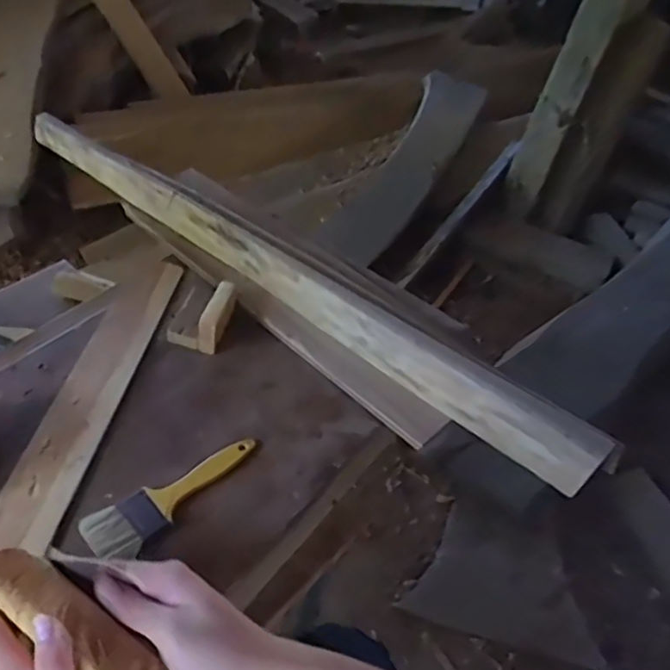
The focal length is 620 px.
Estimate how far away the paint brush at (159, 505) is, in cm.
57.1
